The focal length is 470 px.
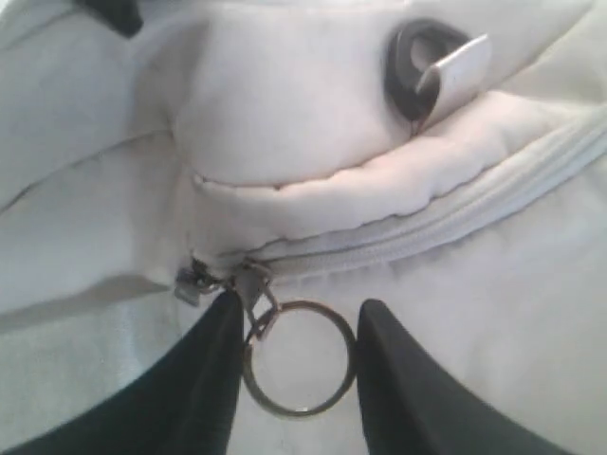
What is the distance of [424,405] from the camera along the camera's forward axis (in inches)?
2.81

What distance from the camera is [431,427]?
6.7 centimetres
